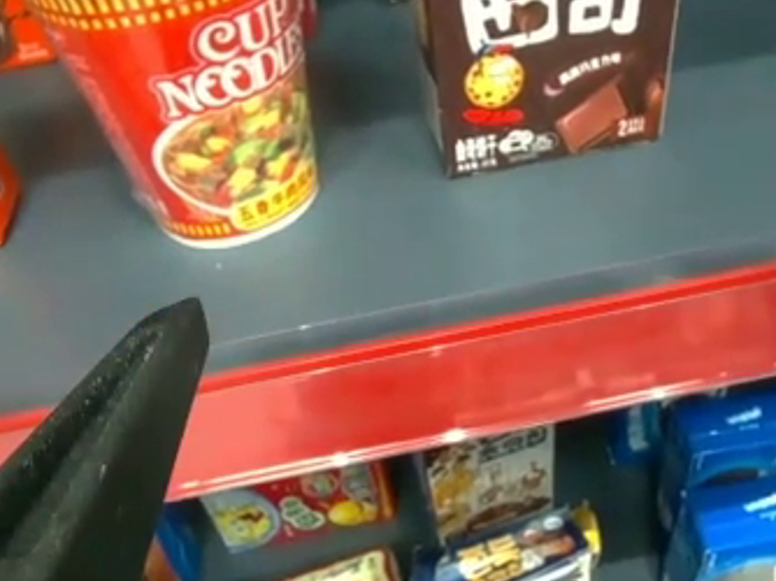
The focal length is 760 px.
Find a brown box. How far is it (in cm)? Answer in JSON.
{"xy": [547, 17], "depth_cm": 26.3}
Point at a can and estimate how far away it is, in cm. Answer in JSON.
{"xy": [170, 17], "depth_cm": 20.6}
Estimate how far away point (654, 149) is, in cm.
30.2
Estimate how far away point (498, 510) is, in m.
0.627
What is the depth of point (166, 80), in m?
0.221
